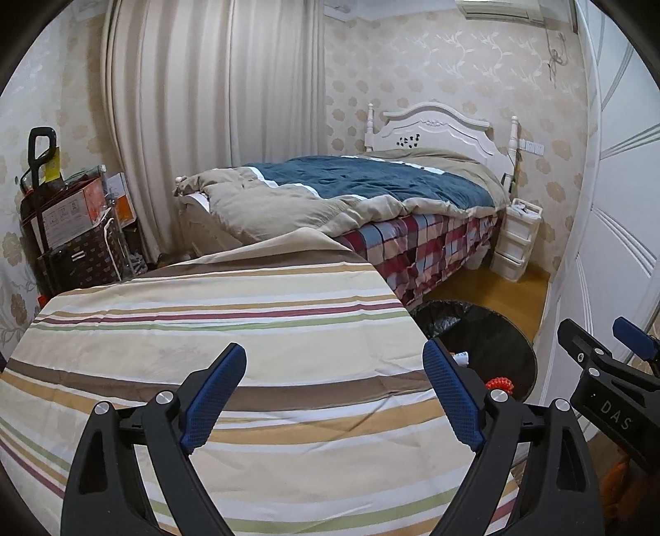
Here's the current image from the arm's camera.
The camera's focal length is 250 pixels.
Estimate depth: the striped cloth at 248,330. (in cm) A rough figure will do. Write numbers in words. Answer: Thirty centimetres
Estimate depth: the bin at 495,338. (in cm) A rough figure will do. Write numbers in words. Answer: Forty-two centimetres
Estimate depth: pixel 523,278. (in cm) A rough figure will do. Write numbers in words. Answer: One hundred sixty centimetres
Estimate depth: pixel 318,314. (in cm) A rough figure will do. Write numbers in words. Answer: Thirty-three centimetres
